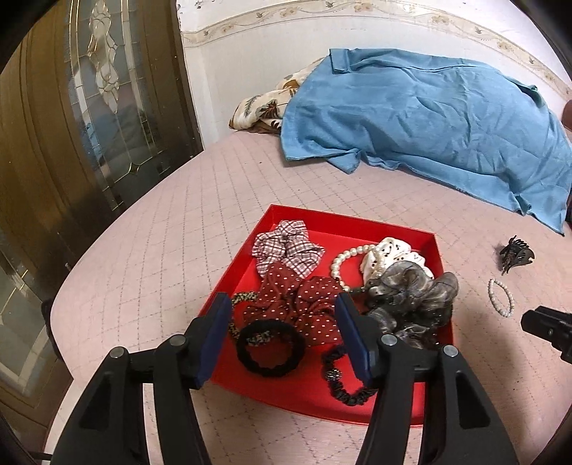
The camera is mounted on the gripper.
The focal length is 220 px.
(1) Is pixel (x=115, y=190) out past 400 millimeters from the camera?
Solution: yes
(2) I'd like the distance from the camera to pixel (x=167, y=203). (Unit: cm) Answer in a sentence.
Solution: From the lens, pixel (x=167, y=203) is about 42.6 centimeters away.
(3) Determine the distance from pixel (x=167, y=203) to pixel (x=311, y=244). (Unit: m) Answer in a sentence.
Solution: The 3D distance between pixel (x=167, y=203) and pixel (x=311, y=244) comes to 0.347 meters.
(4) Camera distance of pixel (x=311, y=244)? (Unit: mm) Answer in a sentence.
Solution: The z-distance from the camera to pixel (x=311, y=244) is 248 millimeters.
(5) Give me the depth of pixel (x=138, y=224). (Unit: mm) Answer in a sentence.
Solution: Along the camera's viewing axis, pixel (x=138, y=224) is 382 millimeters out.
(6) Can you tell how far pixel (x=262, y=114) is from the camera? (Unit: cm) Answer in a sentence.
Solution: From where the picture was taken, pixel (x=262, y=114) is about 60.1 centimeters away.
